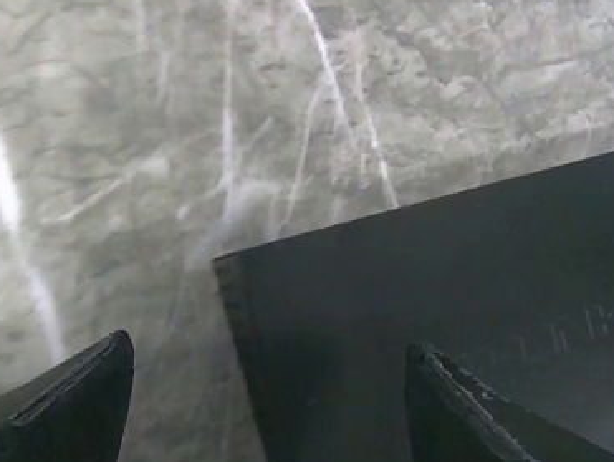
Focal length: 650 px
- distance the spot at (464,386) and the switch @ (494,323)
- approximately 7.2 centimeters
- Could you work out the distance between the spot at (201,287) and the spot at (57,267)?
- approximately 3.8 centimeters
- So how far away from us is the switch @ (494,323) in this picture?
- approximately 18.1 centimeters
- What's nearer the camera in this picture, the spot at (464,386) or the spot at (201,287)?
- the spot at (464,386)
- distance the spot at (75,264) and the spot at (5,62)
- approximately 5.5 centimeters
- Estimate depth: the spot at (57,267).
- approximately 16.7 centimeters
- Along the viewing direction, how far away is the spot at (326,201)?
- approximately 19.7 centimeters
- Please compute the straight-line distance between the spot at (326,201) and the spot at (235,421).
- approximately 7.0 centimeters
